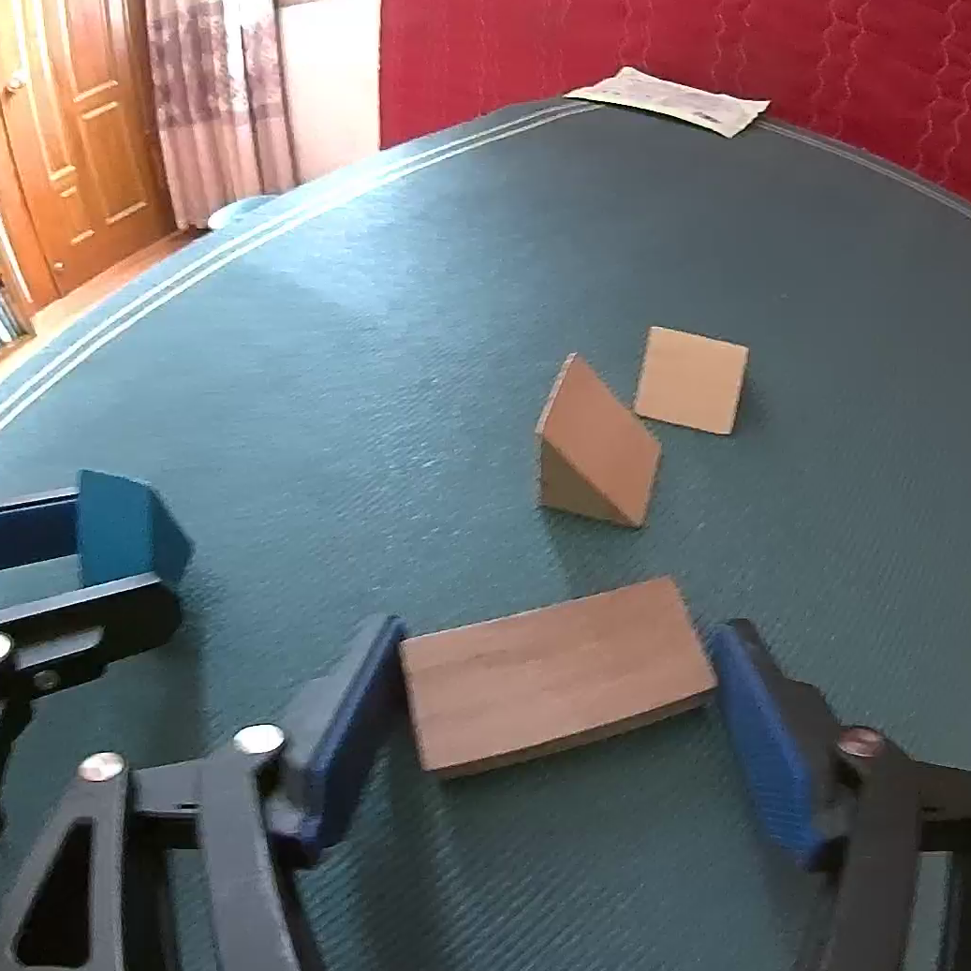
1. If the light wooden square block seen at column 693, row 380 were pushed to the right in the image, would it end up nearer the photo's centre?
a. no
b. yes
a.
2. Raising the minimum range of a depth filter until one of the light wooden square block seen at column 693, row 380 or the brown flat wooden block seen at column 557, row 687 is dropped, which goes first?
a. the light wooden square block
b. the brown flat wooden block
b.
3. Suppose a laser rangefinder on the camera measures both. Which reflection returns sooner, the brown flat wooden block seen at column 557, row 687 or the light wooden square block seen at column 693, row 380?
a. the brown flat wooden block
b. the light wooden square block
a.
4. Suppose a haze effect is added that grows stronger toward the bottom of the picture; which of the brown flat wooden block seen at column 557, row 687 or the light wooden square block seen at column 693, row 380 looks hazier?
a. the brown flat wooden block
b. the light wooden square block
a.
